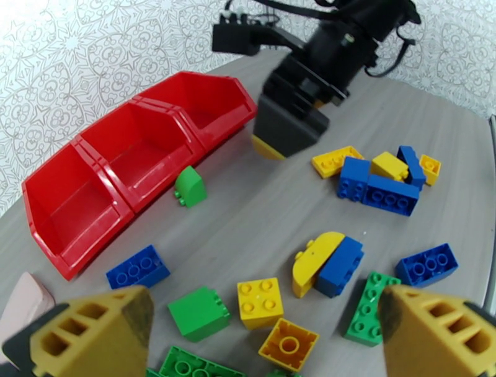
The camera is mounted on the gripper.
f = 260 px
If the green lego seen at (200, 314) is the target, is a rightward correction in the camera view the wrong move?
yes
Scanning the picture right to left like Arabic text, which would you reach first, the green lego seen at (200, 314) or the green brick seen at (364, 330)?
the green brick
